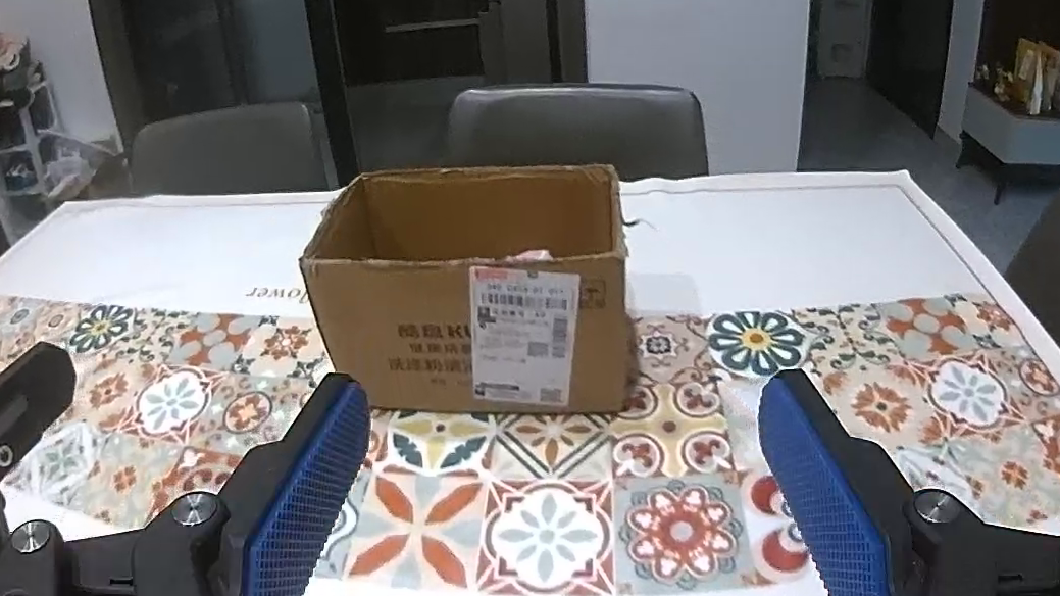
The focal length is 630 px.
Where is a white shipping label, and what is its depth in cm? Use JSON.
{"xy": [521, 309], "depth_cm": 42.5}
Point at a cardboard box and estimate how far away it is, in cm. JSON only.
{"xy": [448, 282], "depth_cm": 41.7}
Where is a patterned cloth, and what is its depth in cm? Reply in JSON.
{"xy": [652, 498], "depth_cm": 40.3}
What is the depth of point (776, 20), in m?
1.501
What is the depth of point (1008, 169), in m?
2.065
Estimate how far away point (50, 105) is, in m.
1.618
